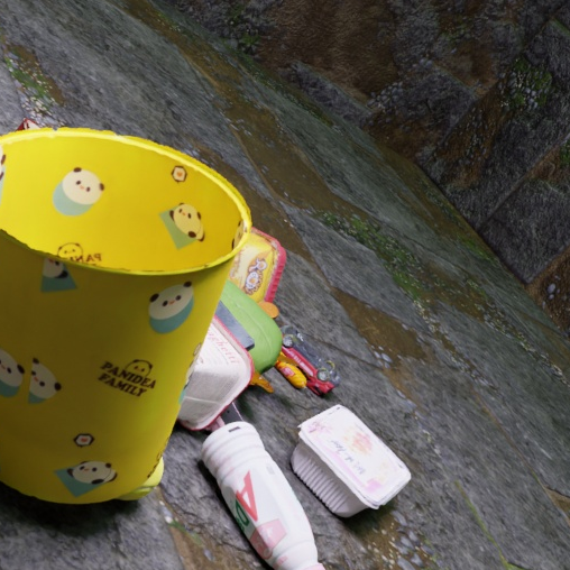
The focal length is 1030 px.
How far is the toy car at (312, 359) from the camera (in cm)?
151.2
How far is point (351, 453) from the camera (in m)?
1.273
